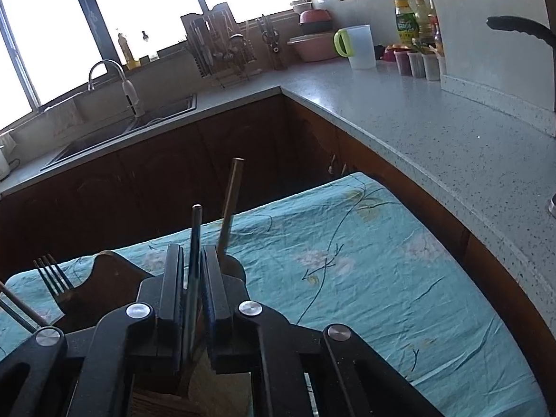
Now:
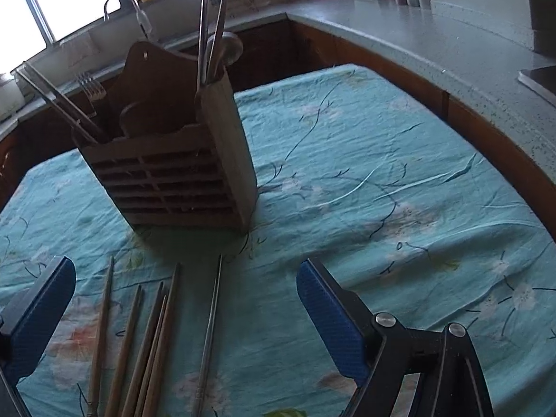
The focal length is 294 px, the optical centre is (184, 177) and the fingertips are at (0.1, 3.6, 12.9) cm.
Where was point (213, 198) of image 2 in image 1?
out of view
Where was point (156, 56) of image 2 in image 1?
[128, 275]
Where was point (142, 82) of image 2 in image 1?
[113, 291]
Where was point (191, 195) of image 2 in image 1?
out of view
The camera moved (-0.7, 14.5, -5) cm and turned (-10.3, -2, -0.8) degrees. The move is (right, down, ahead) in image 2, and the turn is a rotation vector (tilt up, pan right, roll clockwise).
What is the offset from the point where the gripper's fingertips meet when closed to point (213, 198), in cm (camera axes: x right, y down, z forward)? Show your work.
Same point in image 1: out of view, so can't triangulate
Depth ≈ 25.1 cm
Right of the camera = (x − centre x) × depth / focal length = (213 − 184) × 25.1 / 294 = 2.5 cm
Down from the camera = (y − centre y) × depth / focal length = (198 − 177) × 25.1 / 294 = 1.8 cm
Offset = (right, down, depth) − fingertips = (2.5, 1.8, 25.1) − (0.1, 3.6, 12.9) = (2.4, -1.8, 12.2) cm
Between the fingers? no
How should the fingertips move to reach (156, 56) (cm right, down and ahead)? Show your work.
Same point in image 1: (128, 275)
Lens distortion: too large to triangulate
Depth ≈ 25.3 cm
Right of the camera ≈ -2.6 cm
Down from the camera ≈ -11.1 cm
Offset = (right, down, depth) − fingertips = (-2.6, -11.1, 25.3) − (0.1, 3.6, 12.9) = (-2.7, -14.7, 12.4) cm
Between the fingers? no
